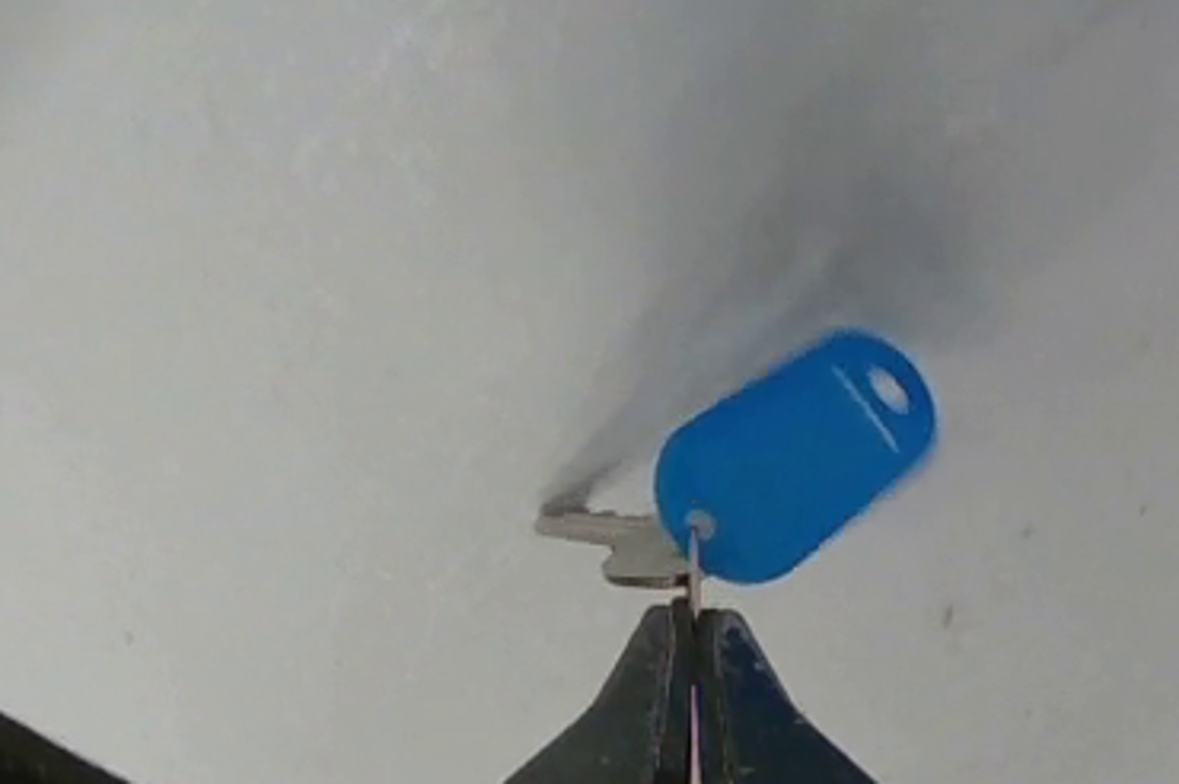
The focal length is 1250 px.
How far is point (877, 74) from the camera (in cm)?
15.9
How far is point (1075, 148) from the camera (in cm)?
16.3
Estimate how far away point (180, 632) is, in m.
0.214
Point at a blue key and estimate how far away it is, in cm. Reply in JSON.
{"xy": [795, 454], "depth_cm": 15.1}
